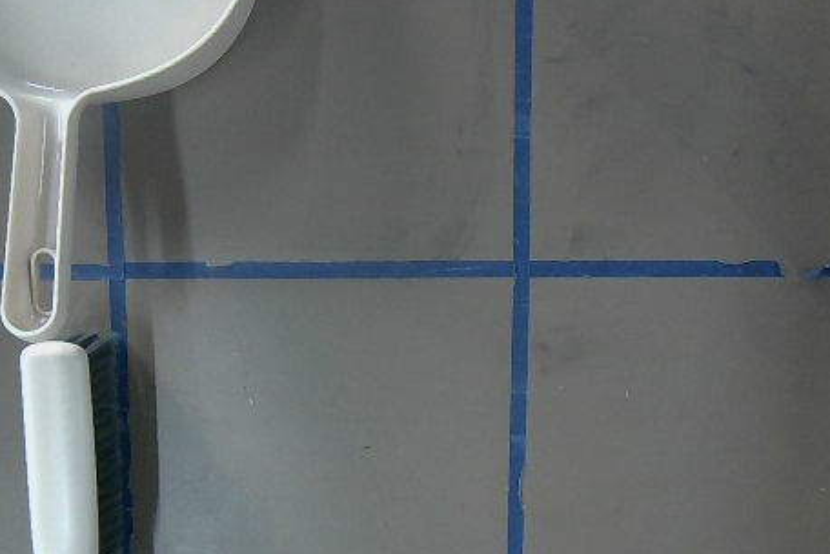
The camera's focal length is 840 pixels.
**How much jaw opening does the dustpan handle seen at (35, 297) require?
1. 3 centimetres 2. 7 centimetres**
1

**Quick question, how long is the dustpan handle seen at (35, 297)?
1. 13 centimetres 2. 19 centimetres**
1

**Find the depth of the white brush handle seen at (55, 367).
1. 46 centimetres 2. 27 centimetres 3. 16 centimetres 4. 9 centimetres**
1

